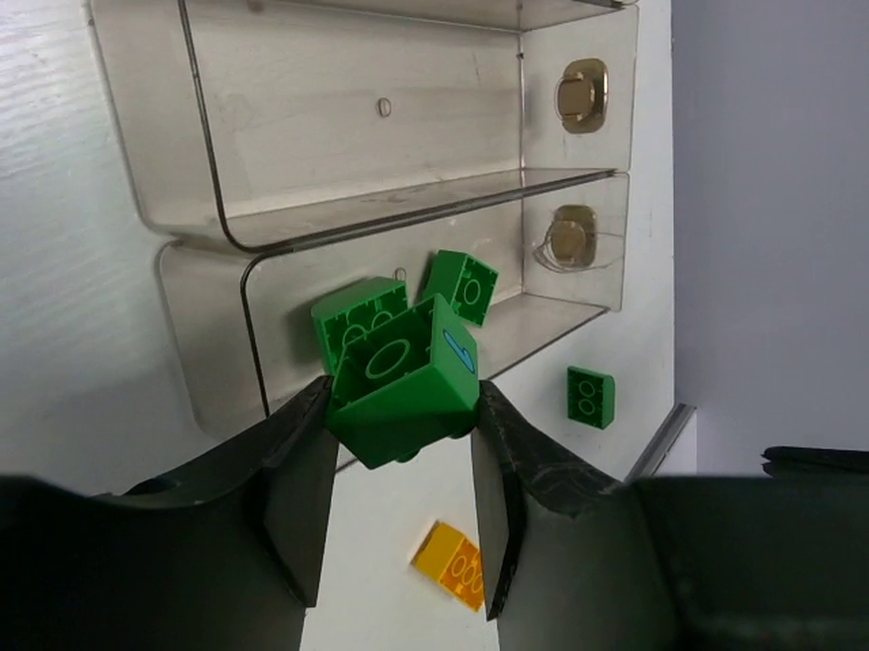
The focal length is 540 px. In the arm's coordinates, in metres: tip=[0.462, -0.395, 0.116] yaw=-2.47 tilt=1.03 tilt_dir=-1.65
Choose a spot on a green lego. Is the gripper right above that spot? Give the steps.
Green lego: pixel (405, 392)
Where the gripper would land: (237, 340)
Gap right in the picture ≈ -0.020 m, ignoring height (the point only appears right of the landing spot because of the viewpoint)
Gap up in the picture ≈ 0.010 m, ignoring height (the point only appears below the landing spot because of the viewpoint)
Picture right, in the arm's axes = (cos(yaw), sin(yaw)) = (cos(-2.47), sin(-2.47)) = (-0.783, -0.622)
Picture up, in the arm's axes = (-sin(yaw), cos(yaw)) = (0.622, -0.783)
Move = gap right × picture right + gap up × picture up = -0.020 × (-0.783, -0.622) + 0.010 × (0.622, -0.783) = (0.022, 0.005) m
Target = tip + move = (0.462, -0.395) + (0.022, 0.005) = (0.484, -0.390) m
Distance to move = √(0.022² + 0.005²) = 0.023 m
Lined up (within 0.02 m)? 0.023 ≥ 0.02, so no
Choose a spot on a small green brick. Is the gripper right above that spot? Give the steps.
Small green brick: pixel (589, 389)
Where the gripper would land: (237, 340)
Gap right in the picture ≈ 0.280 m
Gap up in the picture ≈ -0.085 m
Picture right, in the arm's axes = (cos(yaw), sin(yaw)) = (cos(-2.47), sin(-2.47)) = (-0.783, -0.622)
Picture up, in the arm's axes = (-sin(yaw), cos(yaw)) = (0.622, -0.783)
Move = gap right × picture right + gap up × picture up = 0.280 × (-0.783, -0.622) + (-0.085) × (0.622, -0.783) = (-0.272, -0.108) m
Target = tip + move = (0.462, -0.395) + (-0.272, -0.108) = (0.190, -0.503) m
Distance to move = √((-0.272)² + (-0.108)²) = 0.293 m
Lined up (within 0.02 m)? 0.293 ≥ 0.02, so no
